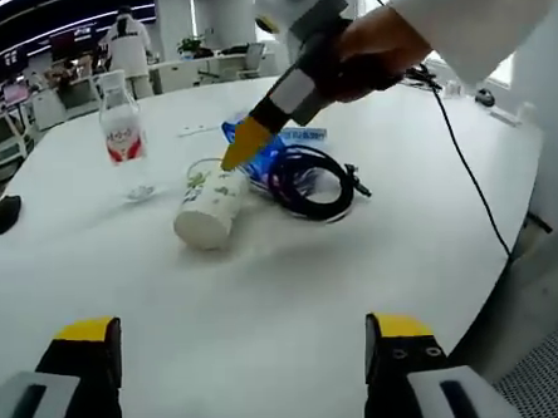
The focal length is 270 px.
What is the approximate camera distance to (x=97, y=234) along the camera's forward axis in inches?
10.55

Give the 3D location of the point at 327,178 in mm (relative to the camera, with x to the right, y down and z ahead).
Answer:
(70, -43, 375)

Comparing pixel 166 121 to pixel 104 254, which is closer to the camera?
pixel 104 254

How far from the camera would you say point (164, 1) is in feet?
13.065

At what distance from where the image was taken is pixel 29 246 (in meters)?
0.236

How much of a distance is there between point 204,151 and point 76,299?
333 mm

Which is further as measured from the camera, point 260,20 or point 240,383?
point 260,20

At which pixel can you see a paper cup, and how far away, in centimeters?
(213, 202), 23.7 centimeters

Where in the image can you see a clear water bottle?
(122, 136)

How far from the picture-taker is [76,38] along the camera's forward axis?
188.1 cm

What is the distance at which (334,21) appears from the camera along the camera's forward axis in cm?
17.7

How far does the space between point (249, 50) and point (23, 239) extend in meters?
3.516

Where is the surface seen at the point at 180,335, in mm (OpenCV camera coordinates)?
(-74, 101, 180)

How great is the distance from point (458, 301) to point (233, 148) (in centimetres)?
25.0

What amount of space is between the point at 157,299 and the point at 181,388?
0.087 meters

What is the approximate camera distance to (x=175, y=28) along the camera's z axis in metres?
4.429

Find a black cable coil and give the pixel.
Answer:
(317,182)

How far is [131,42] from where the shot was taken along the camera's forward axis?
188.9 cm

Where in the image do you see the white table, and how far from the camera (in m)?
[260,305], 0.209 m

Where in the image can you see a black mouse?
(6,214)

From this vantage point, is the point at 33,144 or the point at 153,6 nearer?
the point at 33,144

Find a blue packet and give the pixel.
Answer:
(264, 155)

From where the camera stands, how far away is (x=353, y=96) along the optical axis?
223 mm
